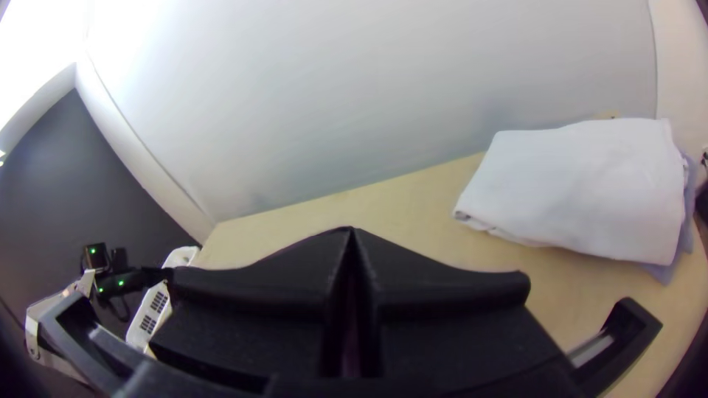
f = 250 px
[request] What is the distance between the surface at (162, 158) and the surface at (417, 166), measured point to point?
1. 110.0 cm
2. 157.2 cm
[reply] 1
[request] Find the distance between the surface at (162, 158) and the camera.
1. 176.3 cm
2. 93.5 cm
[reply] 2
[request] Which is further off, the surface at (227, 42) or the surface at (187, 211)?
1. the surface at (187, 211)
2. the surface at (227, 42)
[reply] 1
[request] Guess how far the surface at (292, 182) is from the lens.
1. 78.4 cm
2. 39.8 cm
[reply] 1
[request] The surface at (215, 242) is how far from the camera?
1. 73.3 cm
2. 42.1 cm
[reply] 1
